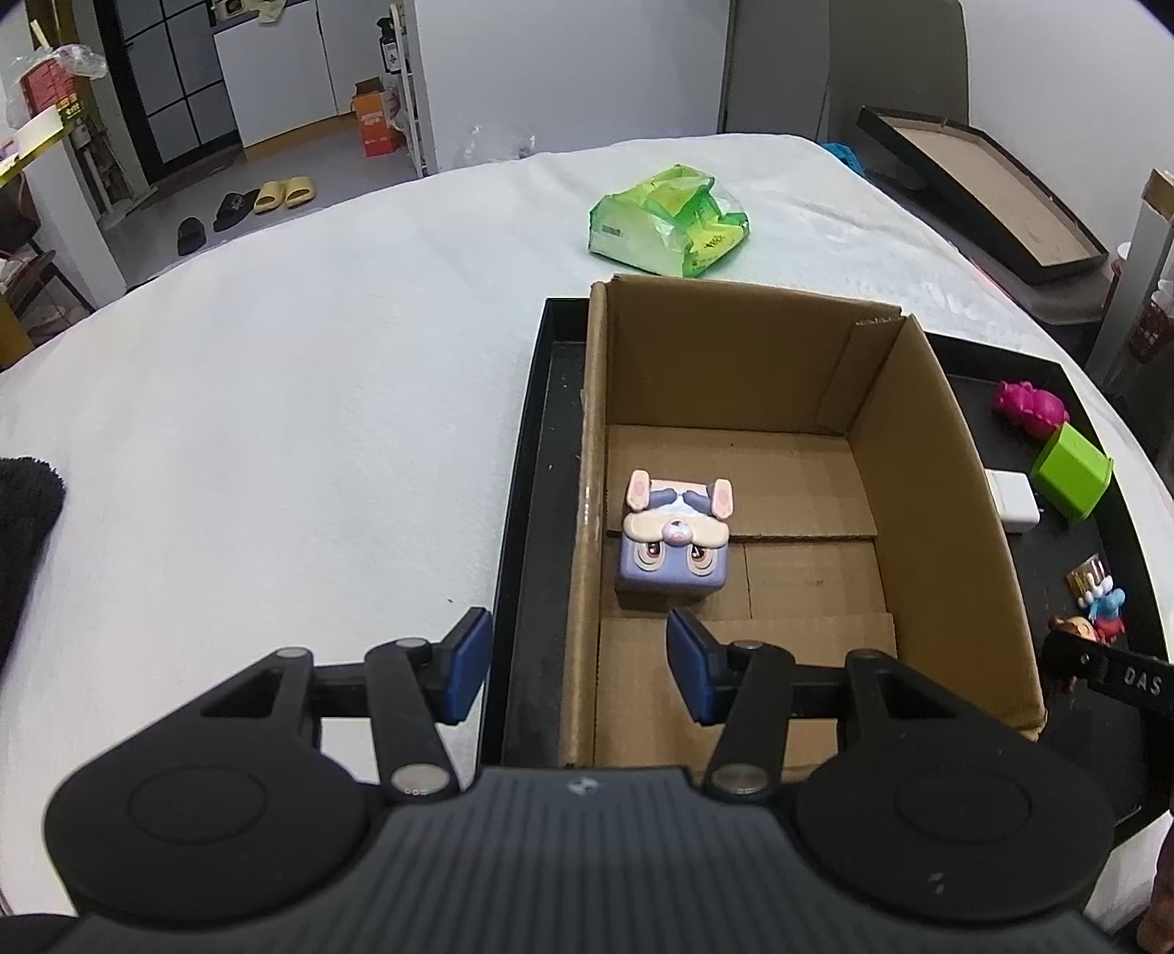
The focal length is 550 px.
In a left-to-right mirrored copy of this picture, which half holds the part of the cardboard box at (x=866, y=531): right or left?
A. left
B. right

A.

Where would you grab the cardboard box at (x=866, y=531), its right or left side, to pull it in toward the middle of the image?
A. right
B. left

B.

